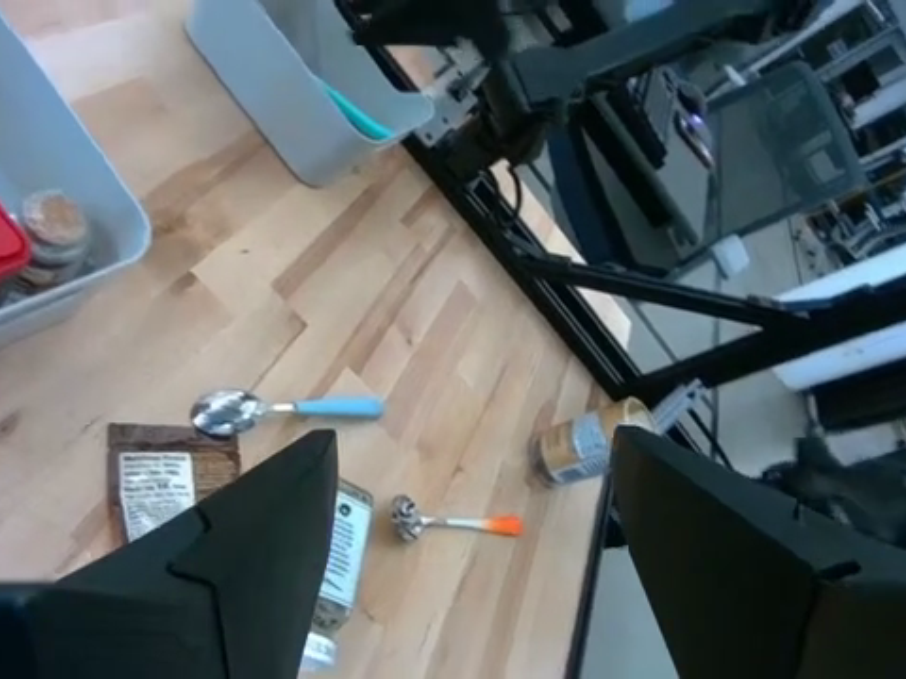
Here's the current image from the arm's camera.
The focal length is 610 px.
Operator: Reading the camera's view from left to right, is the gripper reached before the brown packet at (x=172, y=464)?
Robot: no
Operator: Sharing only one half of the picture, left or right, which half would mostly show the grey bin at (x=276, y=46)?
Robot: left
